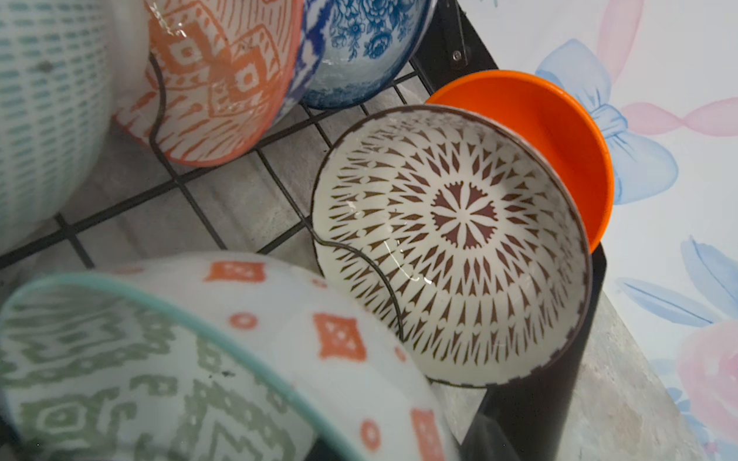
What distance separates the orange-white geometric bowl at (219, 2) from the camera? 169 millimeters
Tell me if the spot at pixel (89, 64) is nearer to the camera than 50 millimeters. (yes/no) No
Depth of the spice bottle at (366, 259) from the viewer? I can't answer that: there isn't a spice bottle in the photo.
